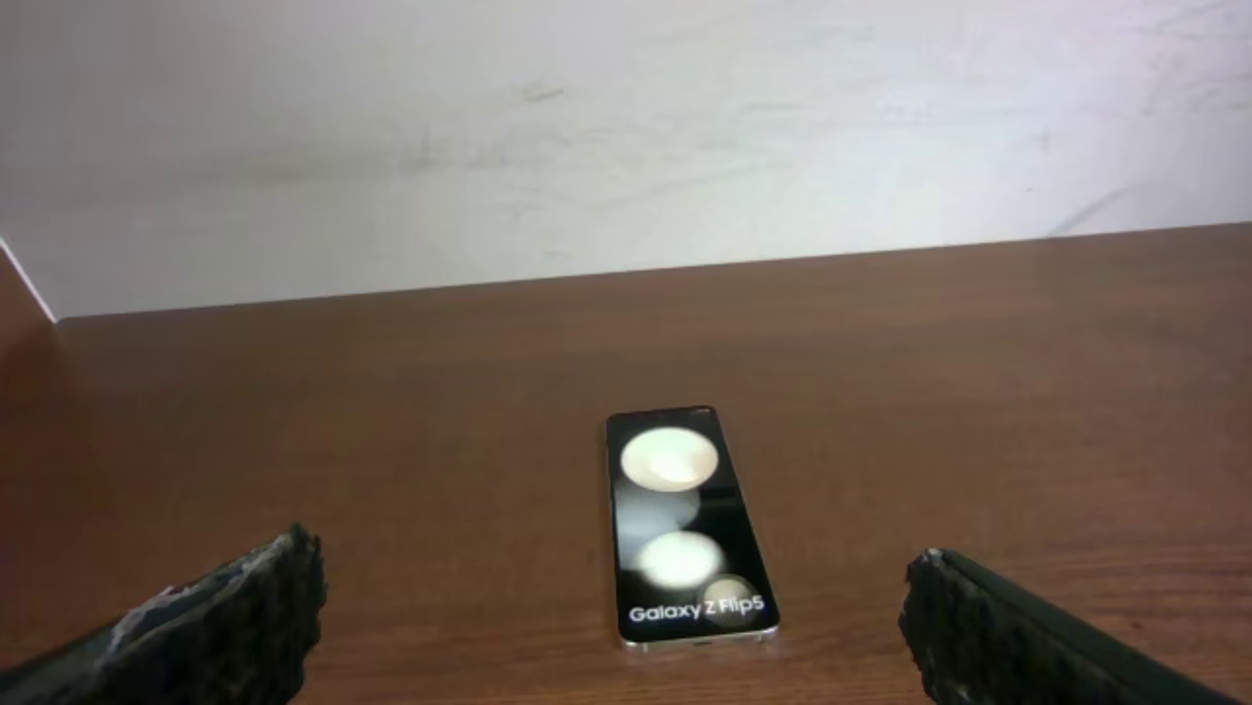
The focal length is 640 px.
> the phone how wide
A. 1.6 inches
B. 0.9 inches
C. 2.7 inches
C
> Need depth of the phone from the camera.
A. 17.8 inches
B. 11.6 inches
B
